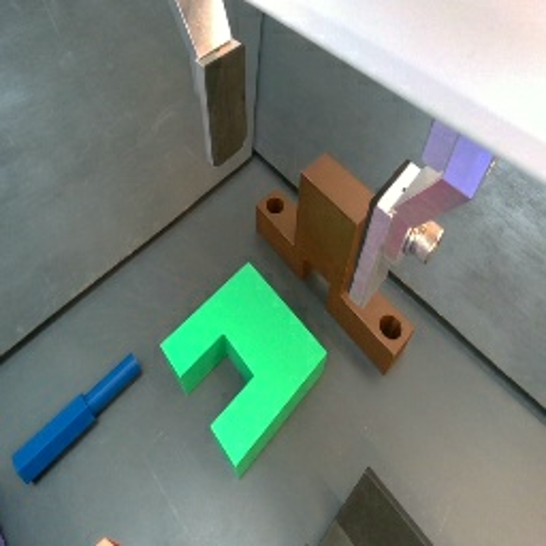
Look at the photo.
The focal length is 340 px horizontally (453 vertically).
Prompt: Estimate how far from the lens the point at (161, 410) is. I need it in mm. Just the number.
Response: 284

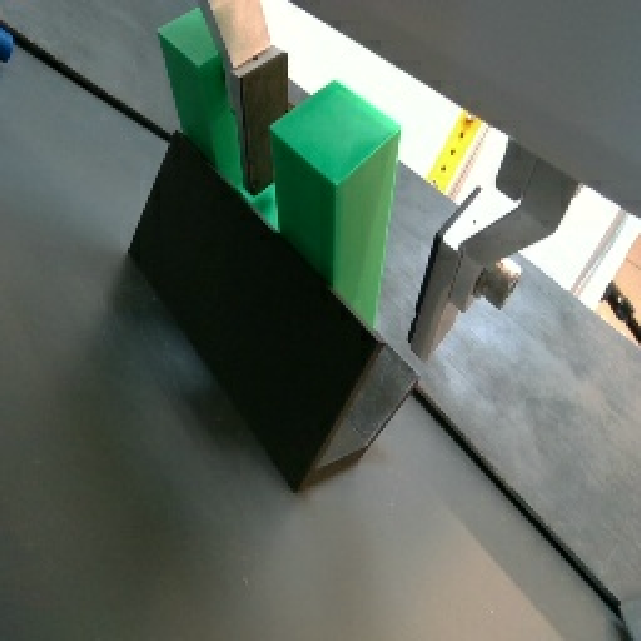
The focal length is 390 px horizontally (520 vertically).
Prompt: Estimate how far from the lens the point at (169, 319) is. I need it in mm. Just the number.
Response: 163

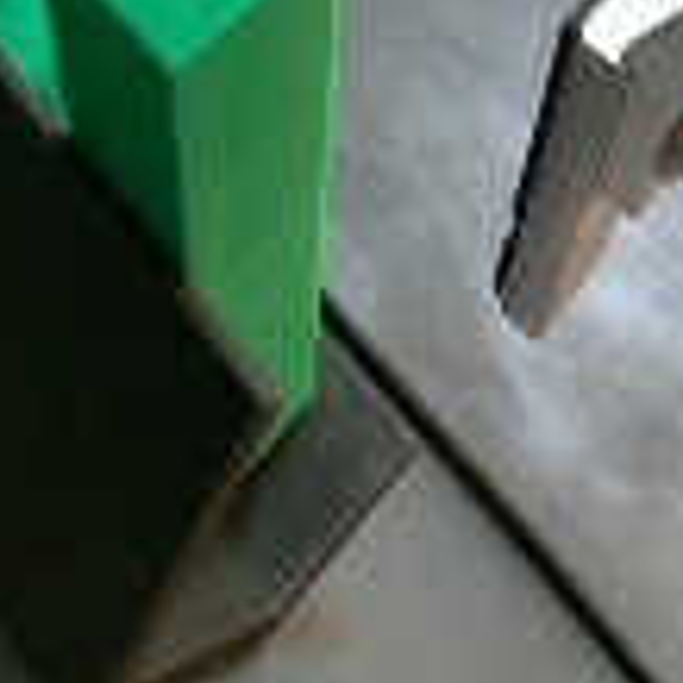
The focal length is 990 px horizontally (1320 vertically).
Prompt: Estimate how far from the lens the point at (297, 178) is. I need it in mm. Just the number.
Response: 151

